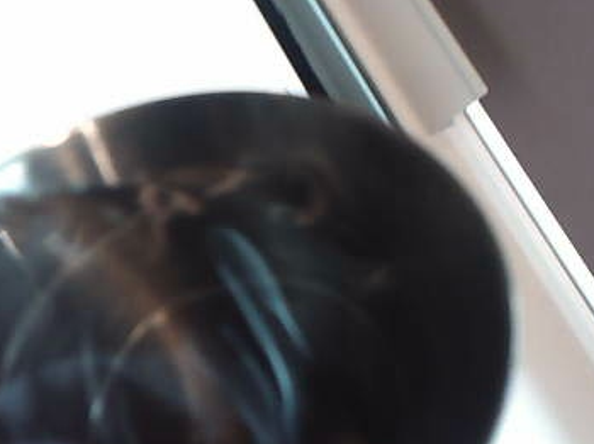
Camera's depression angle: 47°
